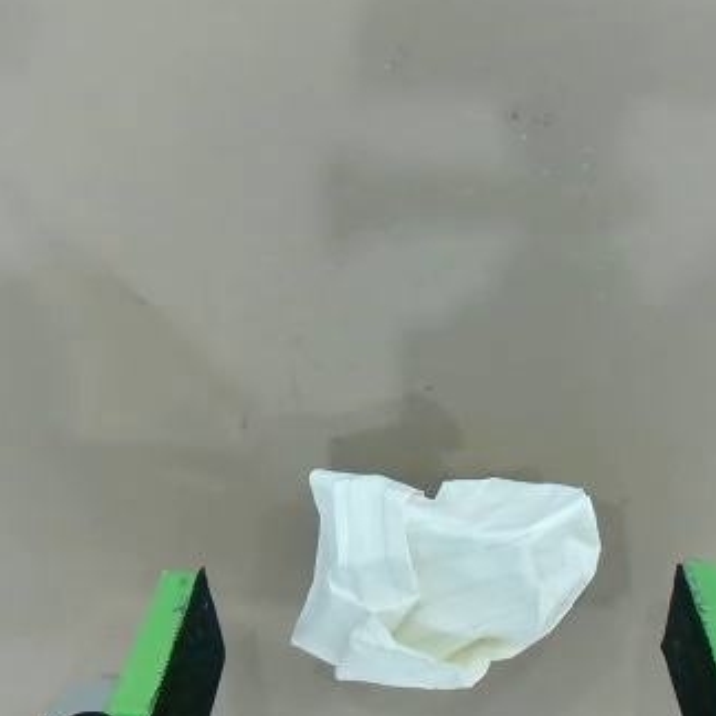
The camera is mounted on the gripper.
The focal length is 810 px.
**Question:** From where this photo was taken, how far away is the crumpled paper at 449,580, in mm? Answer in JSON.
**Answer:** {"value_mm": 132}

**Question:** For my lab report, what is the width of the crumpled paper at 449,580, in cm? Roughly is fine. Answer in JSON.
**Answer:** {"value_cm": 5}

